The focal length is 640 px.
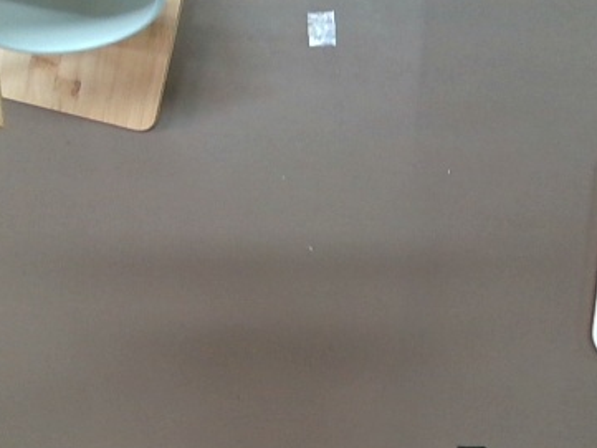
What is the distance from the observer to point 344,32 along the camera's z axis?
22.50 inches

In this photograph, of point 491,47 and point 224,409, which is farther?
point 224,409

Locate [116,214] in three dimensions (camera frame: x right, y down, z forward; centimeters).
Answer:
(-16.7, -0.9, 59.3)

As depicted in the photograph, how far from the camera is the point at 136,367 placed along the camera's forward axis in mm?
617

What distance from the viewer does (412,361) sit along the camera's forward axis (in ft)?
2.04

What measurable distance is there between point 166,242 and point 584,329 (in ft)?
1.35

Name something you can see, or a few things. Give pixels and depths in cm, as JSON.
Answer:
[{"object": "small white scrap", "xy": [323, 28], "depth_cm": 57.1}]

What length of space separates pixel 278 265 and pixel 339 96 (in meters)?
0.17

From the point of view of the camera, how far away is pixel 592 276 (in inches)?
24.10

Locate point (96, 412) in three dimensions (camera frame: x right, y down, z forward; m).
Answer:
(-0.195, 0.183, 0.623)

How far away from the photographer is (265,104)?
0.58 m

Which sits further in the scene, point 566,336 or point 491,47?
point 566,336

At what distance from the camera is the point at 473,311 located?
61.5cm

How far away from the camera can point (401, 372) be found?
2.045 ft

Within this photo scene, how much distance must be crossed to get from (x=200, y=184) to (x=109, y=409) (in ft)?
0.78

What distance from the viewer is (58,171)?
58.6cm

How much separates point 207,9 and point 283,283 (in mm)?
258
